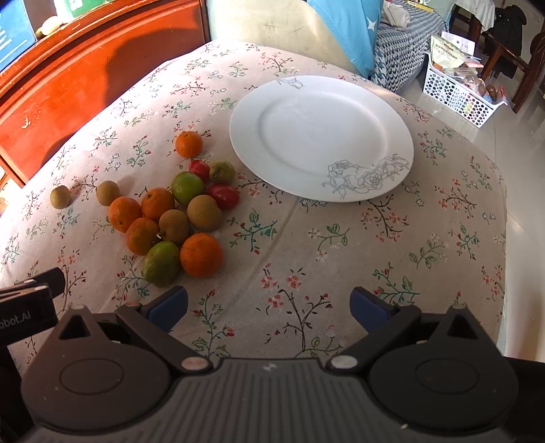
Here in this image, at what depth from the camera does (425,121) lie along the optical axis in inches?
11.17

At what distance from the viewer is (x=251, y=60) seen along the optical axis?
353 mm

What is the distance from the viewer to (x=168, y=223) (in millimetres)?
194

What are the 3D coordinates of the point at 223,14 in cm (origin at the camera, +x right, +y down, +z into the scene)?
(-8.7, -41.8, 35.8)

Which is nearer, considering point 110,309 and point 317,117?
point 110,309

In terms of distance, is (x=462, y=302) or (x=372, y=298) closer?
(x=372, y=298)

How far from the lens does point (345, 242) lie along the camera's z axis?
208 millimetres

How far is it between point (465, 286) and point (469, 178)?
150 millimetres

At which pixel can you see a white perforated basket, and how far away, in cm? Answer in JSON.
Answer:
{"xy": [456, 91], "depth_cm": 77.9}

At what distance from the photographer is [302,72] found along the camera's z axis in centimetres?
32.8

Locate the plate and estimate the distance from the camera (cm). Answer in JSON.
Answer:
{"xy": [320, 136], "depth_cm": 26.1}

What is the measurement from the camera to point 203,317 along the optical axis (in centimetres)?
18.0

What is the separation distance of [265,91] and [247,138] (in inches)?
3.51

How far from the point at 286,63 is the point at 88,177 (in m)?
0.330

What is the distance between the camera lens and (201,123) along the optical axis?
281mm

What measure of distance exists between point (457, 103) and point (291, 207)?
3.912ft

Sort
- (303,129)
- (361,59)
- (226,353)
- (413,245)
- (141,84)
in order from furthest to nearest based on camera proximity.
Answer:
(141,84)
(361,59)
(303,129)
(413,245)
(226,353)

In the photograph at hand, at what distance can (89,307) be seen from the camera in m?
0.177

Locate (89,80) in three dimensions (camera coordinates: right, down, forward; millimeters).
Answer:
(-281, -233, 272)
